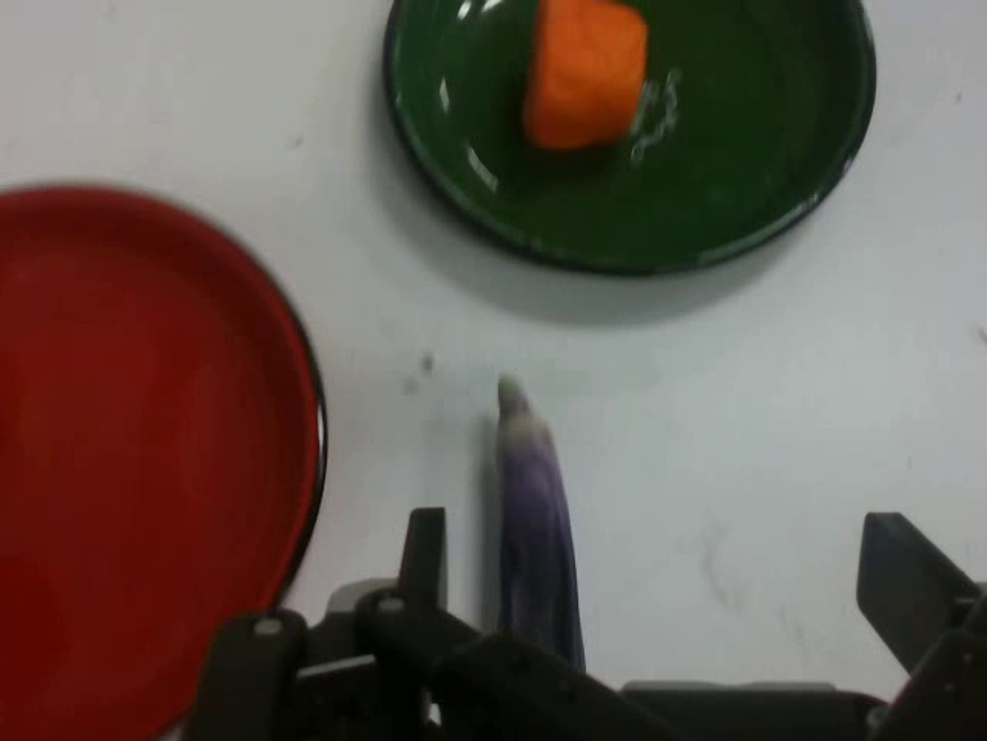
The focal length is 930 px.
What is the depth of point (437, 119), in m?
0.44
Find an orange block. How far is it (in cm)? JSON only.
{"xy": [585, 70], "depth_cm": 39.9}
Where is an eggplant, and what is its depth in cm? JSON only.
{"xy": [538, 527], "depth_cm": 35.5}
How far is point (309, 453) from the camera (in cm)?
36.8
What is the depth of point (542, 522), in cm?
35.5
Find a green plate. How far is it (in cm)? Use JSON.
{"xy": [741, 186], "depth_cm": 43.4}
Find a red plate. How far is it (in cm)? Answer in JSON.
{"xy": [141, 465], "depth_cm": 39.6}
